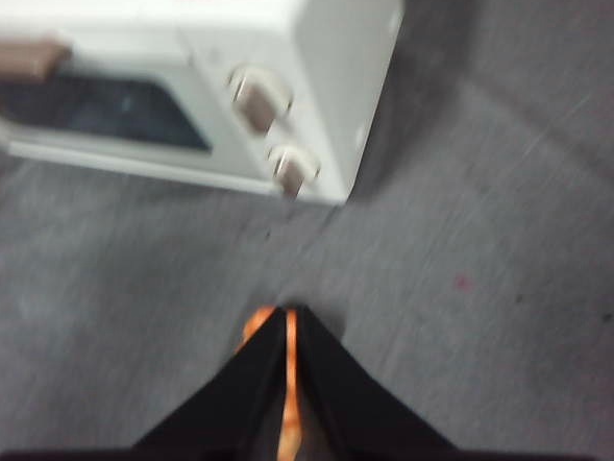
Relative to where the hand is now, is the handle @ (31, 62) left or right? left
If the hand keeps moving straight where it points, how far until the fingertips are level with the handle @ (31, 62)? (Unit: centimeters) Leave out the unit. 17.3
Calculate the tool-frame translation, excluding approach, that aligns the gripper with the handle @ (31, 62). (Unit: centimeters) 14.5 left; 5.3 up
